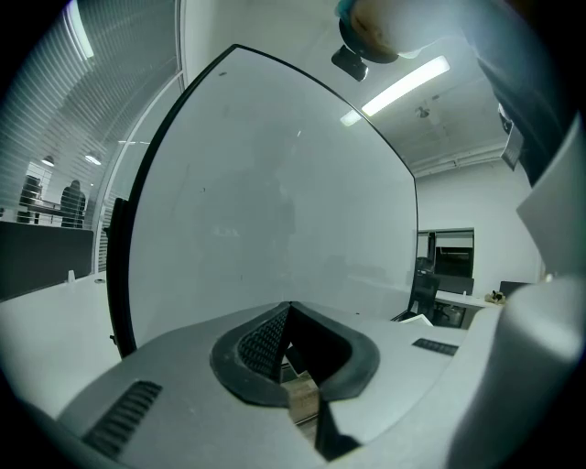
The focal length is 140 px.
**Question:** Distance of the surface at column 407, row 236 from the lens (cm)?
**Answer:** around 54.6cm

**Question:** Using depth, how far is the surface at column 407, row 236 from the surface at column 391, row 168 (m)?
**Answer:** around 0.327m

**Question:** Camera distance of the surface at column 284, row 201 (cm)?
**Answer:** around 24.4cm

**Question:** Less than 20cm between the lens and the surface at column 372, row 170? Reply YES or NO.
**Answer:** NO

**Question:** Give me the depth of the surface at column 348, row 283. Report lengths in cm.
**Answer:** around 32.5cm

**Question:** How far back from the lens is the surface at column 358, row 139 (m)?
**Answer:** around 0.372m

